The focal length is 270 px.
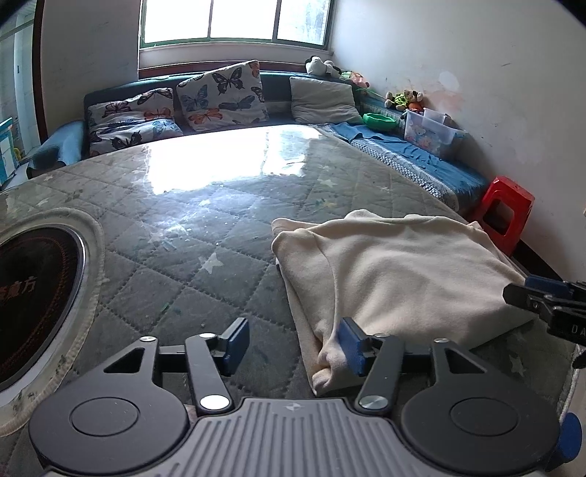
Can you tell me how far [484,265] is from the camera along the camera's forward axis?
0.224 m

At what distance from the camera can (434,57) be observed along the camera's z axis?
4.959 ft

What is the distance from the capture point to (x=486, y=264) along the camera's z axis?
0.744ft

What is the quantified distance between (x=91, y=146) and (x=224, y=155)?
4.601ft

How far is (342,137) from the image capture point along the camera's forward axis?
168.3 cm

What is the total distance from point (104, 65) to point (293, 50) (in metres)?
1.935

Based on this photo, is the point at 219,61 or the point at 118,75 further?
the point at 219,61

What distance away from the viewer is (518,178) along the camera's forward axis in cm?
132.4

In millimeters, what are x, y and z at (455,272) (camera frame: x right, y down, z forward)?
(145, 13, 214)

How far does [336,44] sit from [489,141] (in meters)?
2.060

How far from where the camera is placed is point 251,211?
291 mm

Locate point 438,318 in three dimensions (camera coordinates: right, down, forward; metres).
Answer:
(0.100, 0.042, 0.167)

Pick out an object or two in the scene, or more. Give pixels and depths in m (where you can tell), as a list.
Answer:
- round black inset [33, 294]
- quilted grey table cover [183, 235]: 0.241 m
- cream garment [396, 272]: 0.201 m

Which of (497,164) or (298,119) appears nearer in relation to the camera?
(497,164)

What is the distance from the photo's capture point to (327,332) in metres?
0.166

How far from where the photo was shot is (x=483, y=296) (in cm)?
19.1

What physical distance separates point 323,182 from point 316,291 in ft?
0.737
